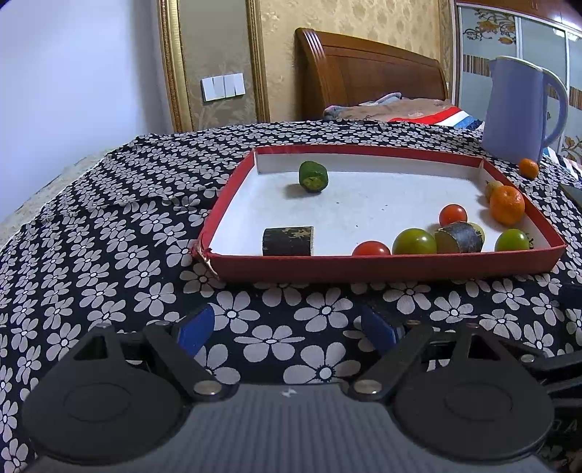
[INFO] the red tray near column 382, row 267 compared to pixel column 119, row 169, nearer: The red tray near column 382, row 267.
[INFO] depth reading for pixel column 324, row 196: 28.5 cm.
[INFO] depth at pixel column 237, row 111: 98.0 cm.
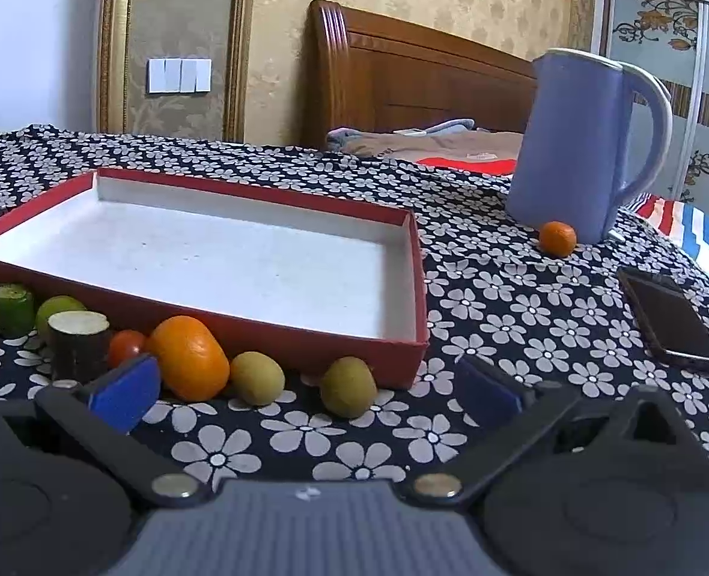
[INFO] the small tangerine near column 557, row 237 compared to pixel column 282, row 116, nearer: The small tangerine near column 557, row 237.
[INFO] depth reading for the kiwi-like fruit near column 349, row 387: 21.5 cm.
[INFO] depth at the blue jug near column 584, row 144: 47.0 cm.
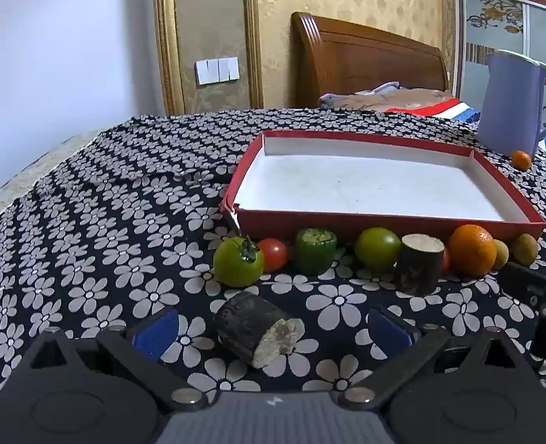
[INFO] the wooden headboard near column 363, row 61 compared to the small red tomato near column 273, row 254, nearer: The small red tomato.
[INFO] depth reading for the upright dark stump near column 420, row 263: 17.7 cm.
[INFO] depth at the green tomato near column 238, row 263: 18.5 cm.
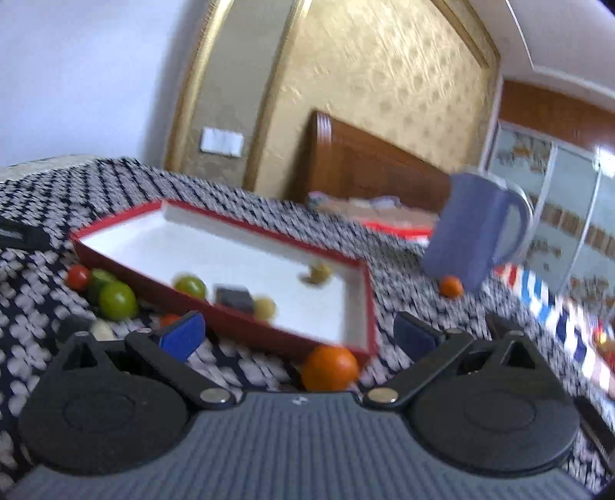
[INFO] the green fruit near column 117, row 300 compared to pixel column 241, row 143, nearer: The green fruit near column 117, row 300.
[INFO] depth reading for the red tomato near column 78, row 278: 21.1 cm.
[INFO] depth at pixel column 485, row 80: 214.9 cm.
